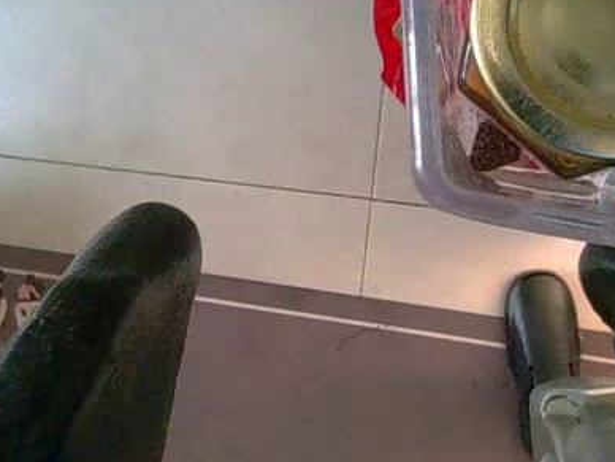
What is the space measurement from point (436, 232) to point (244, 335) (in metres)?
0.237

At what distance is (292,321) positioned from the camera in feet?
2.263

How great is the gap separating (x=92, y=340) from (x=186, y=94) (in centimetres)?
63.5

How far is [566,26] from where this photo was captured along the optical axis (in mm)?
77

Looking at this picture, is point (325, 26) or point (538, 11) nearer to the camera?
point (538, 11)

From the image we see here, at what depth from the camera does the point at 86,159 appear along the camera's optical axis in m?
0.714

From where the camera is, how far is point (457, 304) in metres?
0.640

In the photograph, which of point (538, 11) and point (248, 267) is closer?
point (538, 11)

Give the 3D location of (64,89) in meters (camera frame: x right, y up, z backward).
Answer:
(-0.261, 0.153, -0.706)

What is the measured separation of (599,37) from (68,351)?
0.069 metres

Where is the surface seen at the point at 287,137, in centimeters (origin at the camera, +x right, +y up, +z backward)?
(-1.9, 9.6, -65.4)

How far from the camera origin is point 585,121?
0.076m

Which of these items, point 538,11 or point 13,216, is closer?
point 538,11

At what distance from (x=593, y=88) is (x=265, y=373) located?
0.656 metres

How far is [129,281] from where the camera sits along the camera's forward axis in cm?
7.7

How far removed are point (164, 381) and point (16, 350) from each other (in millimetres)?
25

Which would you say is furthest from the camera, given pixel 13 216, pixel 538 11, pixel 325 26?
pixel 13 216

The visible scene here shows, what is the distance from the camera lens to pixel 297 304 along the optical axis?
686 millimetres

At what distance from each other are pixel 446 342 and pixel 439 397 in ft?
0.193

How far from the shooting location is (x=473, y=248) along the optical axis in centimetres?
62.3

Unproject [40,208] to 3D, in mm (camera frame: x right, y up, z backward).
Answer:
(-296, 26, -736)

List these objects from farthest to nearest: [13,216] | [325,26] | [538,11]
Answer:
[13,216] → [325,26] → [538,11]

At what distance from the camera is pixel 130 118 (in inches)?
27.32
